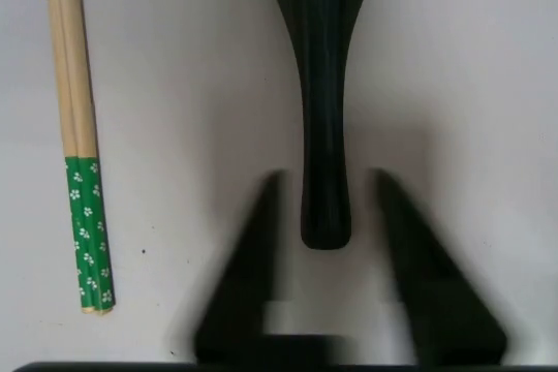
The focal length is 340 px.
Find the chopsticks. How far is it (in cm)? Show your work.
Pixel: (79, 155)
Edge pixels: (66, 158), (97, 154)
Size in pixels = √((97 - 66)² + (158 - 154)²) = 31 px
True size ≈ 1.5 cm
Depth = focal length × true size / size in pixels = 340 × 1.5 / 31 = 16.5 cm
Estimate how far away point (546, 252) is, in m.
0.160
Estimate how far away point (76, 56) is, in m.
0.164
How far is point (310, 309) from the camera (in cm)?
17.2
